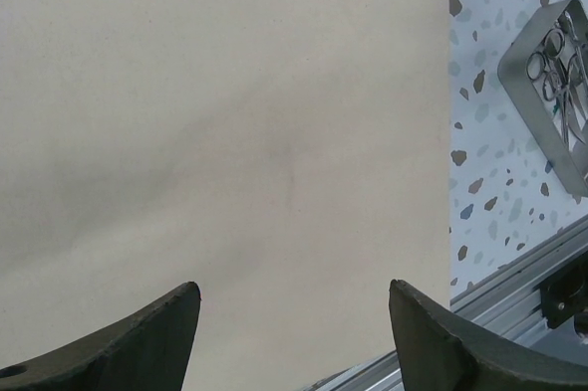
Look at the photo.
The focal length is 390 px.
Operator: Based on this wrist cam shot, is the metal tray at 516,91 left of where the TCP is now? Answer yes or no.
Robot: No
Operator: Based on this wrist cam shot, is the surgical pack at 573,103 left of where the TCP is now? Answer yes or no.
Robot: No
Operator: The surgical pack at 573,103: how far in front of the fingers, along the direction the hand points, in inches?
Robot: 10.6 inches
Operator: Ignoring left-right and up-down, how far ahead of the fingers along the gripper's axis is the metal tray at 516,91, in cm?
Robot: 24.5 centimeters
